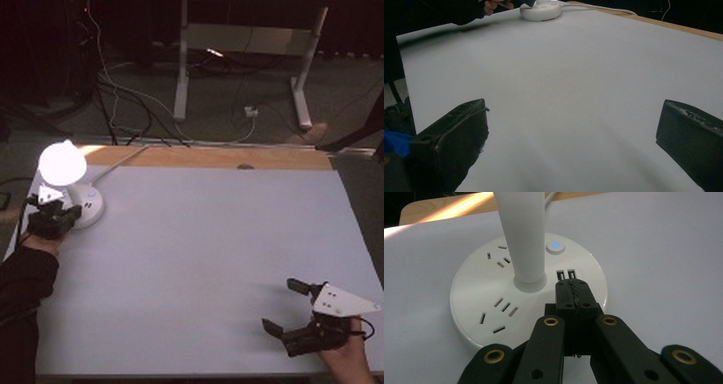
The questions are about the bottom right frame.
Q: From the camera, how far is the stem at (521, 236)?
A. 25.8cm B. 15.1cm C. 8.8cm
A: C
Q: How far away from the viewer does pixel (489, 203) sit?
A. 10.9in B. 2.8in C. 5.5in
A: A
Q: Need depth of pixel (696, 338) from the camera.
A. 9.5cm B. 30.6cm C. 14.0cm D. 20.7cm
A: C
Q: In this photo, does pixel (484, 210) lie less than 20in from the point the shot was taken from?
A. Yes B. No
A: A
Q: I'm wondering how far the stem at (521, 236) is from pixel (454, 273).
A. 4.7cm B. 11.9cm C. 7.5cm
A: B
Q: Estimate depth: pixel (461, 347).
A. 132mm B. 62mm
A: A
